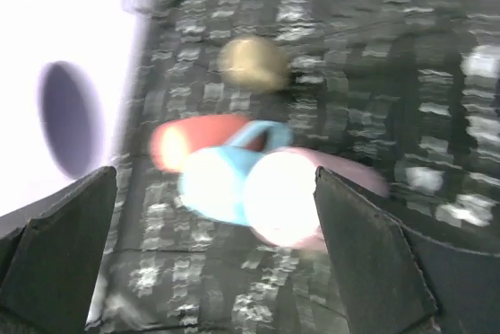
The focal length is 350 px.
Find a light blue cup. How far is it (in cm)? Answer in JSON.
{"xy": [216, 171], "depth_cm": 32.9}
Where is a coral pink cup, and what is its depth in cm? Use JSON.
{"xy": [280, 208], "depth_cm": 28.9}
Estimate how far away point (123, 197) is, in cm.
74.7
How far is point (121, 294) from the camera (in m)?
0.665
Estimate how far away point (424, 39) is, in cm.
33.8
